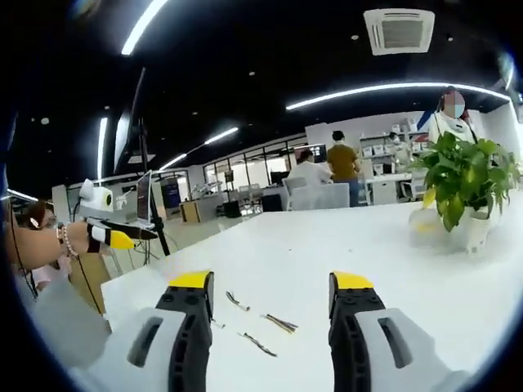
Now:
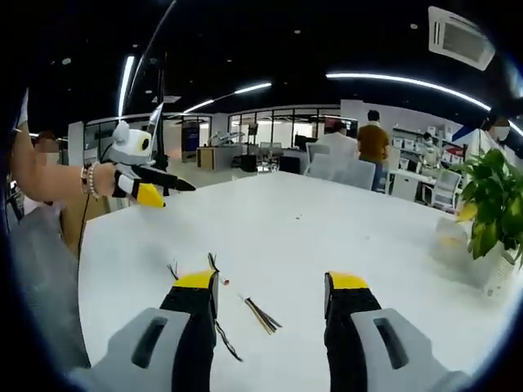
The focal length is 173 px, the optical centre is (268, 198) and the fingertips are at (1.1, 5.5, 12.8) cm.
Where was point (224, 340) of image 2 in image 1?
[259, 346]
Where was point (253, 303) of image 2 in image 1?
[273, 317]
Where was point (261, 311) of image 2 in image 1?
[280, 321]
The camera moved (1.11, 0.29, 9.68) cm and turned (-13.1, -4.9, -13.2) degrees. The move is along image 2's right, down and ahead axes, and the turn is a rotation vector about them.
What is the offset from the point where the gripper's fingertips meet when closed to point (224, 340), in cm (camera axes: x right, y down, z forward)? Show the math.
In image 1: (259, 346)
Lens distortion: too large to triangulate
Depth ≈ 15.3 cm
Right of the camera ≈ -5.4 cm
Down from the camera ≈ 17.5 cm
Offset = (right, down, depth) - fingertips = (-5.4, 17.5, 15.3) - (1.1, 5.5, 12.8) = (-6.5, 12.0, 2.5) cm
Between the fingers? no
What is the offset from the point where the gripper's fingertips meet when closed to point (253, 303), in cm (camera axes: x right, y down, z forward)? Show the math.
In image 1: (273, 317)
Lens distortion: too large to triangulate
Depth ≈ 21.7 cm
Right of the camera ≈ -2.2 cm
Down from the camera ≈ 15.2 cm
Offset = (right, down, depth) - fingertips = (-2.2, 15.2, 21.7) - (1.1, 5.5, 12.8) = (-3.3, 9.7, 8.9) cm
Between the fingers? no
